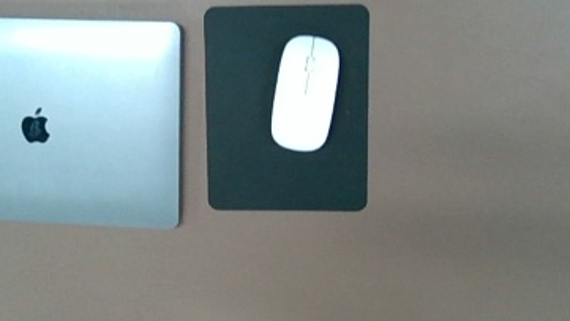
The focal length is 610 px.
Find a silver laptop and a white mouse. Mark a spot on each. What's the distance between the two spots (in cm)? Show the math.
Silver laptop: at (32, 119), depth ≈ 63.0 cm
White mouse: at (310, 60), depth ≈ 58.4 cm
Gap across the image ≈ 28.8 cm
Depth gap = 63.0 − 58.4 = 4.6 cm
Total distance = √(gap across the image² + depth gap²) = √(28.8² + 4.6²) = 29.2 cm
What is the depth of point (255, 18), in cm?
60.9
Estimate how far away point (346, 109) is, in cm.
61.7
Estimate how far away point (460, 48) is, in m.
0.601
